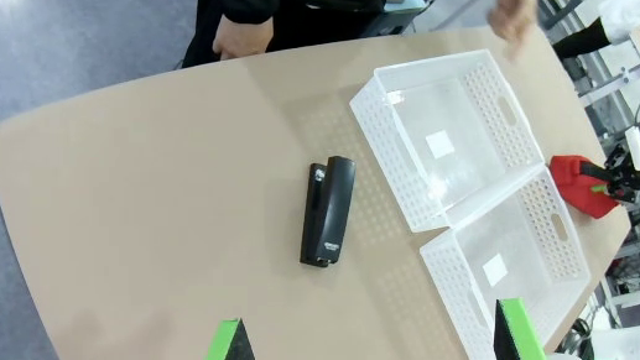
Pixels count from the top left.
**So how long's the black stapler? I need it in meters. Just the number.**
0.118

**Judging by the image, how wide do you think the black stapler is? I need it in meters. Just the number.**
0.047

